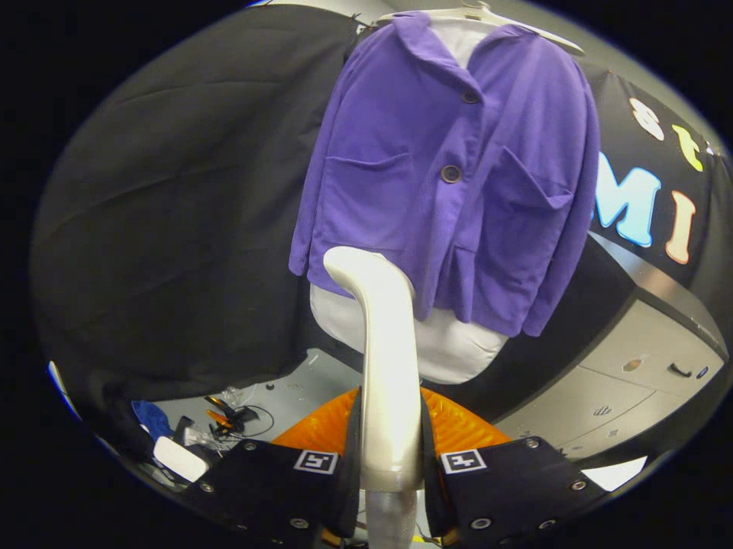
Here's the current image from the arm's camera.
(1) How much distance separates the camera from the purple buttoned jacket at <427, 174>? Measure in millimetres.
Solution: 261
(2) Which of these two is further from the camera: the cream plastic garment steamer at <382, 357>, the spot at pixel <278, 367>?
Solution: spot at pixel <278, 367>
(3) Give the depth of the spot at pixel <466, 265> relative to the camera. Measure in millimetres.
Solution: 263
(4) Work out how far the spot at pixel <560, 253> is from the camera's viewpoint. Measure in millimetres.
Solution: 244
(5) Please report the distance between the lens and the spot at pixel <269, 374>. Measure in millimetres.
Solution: 1191
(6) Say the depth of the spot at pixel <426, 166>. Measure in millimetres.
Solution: 266
